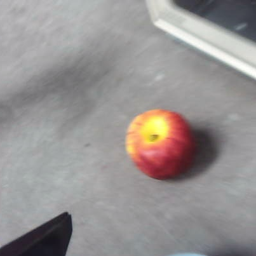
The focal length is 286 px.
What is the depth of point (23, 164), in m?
0.379
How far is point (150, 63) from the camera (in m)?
0.418
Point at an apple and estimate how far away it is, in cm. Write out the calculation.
Pixel: (159, 144)
Opposite edges: (146, 112), (174, 176)
Size in the image = √((174 − 146)² + (176 − 112)²) = 70 px
Actual size ≈ 7.4 cm
Depth = focal length × actual size ÷ size in the image = 286 × 7.4 ÷ 70 = 30.2 cm
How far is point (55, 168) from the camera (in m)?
0.365
